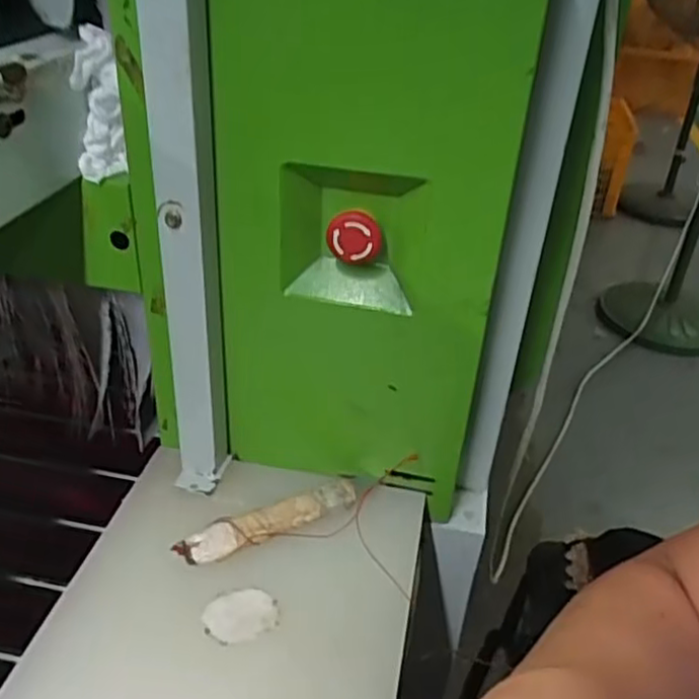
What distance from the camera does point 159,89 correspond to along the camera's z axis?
1.383 ft

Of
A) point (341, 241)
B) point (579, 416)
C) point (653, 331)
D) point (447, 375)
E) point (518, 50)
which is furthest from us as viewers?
point (653, 331)

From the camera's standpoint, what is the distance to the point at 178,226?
1.534ft

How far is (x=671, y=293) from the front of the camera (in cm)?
223.2

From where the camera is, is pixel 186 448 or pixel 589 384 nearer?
pixel 186 448

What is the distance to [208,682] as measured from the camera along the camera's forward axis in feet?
1.472

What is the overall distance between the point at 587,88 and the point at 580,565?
573 mm

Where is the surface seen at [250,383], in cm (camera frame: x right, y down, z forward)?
(-7.9, 2.7, 56.7)

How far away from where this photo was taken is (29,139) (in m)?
0.433

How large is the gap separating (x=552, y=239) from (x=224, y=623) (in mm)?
358

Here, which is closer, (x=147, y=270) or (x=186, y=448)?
(x=147, y=270)

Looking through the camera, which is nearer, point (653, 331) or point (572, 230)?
point (572, 230)

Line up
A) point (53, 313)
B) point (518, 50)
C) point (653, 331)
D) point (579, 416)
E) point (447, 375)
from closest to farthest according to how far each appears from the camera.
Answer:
point (518, 50)
point (447, 375)
point (53, 313)
point (579, 416)
point (653, 331)

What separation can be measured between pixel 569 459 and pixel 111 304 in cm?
140.9

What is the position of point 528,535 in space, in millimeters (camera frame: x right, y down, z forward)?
(394, 410, 1556)

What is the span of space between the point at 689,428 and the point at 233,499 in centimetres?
164.0

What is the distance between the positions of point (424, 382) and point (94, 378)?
0.948 feet

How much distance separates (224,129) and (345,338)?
17.1 centimetres

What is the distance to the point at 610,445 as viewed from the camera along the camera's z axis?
1825mm

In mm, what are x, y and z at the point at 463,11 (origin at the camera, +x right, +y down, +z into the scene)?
(46, -136, 285)

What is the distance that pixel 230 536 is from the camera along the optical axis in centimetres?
52.8

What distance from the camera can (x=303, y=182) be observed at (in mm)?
477

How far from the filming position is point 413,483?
58.9cm
